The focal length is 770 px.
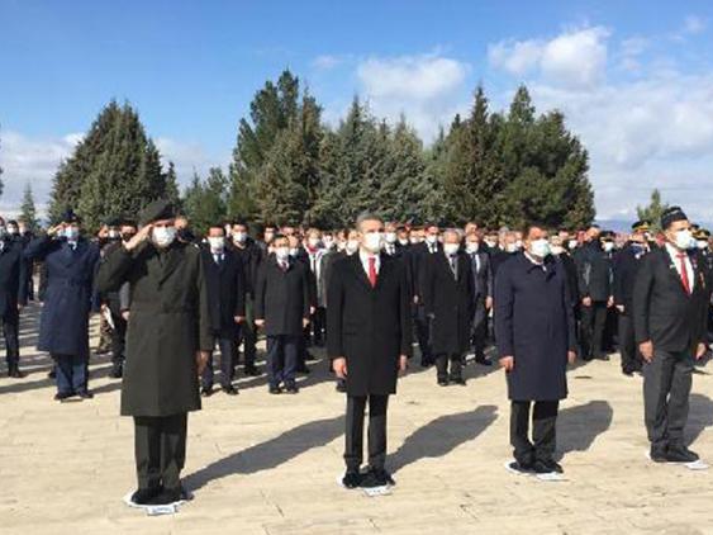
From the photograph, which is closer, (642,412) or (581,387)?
(642,412)

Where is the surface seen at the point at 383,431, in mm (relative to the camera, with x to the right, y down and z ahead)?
(203, 1249, 5864)

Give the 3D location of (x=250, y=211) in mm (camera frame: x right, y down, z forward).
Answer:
(-6626, -3516, 48178)

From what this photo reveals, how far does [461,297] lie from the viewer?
10667 millimetres

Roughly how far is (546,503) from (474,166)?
38.5m

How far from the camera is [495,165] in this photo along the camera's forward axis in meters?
43.2

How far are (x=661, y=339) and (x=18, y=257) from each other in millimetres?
8543

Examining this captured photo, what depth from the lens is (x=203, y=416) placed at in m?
8.19

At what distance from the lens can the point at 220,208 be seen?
189 feet

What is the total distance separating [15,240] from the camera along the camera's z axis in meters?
12.0

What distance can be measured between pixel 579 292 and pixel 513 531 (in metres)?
8.47

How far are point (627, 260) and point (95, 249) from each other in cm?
781

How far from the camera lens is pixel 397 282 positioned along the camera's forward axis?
600 cm

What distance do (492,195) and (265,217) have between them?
13.3 m

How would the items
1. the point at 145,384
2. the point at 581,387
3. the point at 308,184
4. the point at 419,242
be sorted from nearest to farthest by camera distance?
1. the point at 145,384
2. the point at 581,387
3. the point at 419,242
4. the point at 308,184

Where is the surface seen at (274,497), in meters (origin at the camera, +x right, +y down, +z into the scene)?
(-0.59, 1.66, 5.56)

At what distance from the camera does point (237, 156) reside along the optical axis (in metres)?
59.3

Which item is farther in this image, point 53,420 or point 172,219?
point 53,420

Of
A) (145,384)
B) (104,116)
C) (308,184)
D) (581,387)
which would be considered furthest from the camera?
(104,116)

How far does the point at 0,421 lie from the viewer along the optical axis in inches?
312

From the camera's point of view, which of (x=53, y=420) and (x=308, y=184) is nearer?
(x=53, y=420)

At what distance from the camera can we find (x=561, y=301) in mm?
6275

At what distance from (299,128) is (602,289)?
26901 mm
